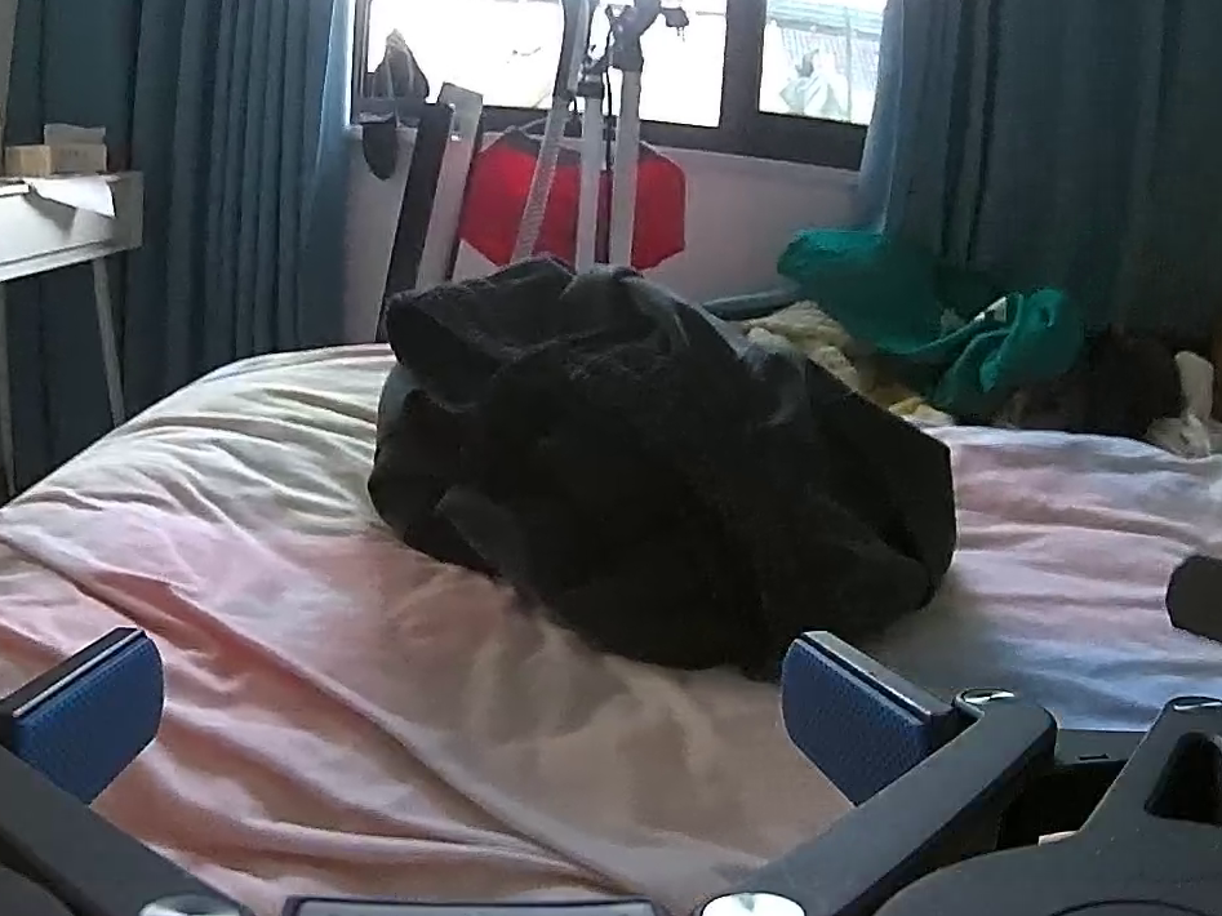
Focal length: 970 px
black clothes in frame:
true
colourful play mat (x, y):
not in frame
